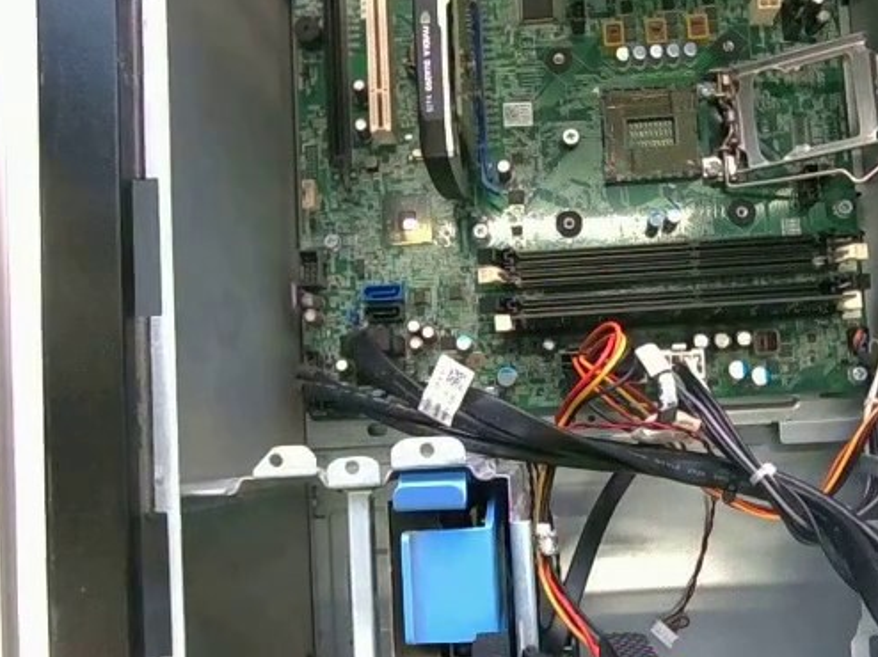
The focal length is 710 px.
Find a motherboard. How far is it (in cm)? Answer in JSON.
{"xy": [518, 178], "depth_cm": 31.1}
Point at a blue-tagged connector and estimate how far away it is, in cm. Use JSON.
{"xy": [375, 293], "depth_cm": 30.3}
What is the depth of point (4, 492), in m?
0.33
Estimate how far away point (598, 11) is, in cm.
31.3
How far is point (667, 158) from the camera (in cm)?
30.6
